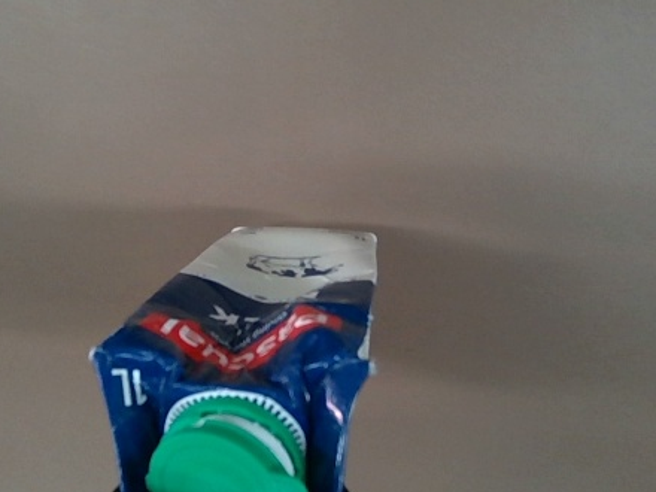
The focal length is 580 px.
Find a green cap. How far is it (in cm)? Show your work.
Location: (227, 464)
Endpoints: (148, 476), (304, 476)
Apparent size = 304 - 148 = 156 px
True size ~ 3.0 cm
Distance from the camera = focal length * true size / apparent size = 580 * 3.0 / 156 = 11.2 cm
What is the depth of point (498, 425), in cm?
41.3
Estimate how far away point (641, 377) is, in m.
0.397
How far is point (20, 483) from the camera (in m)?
0.446
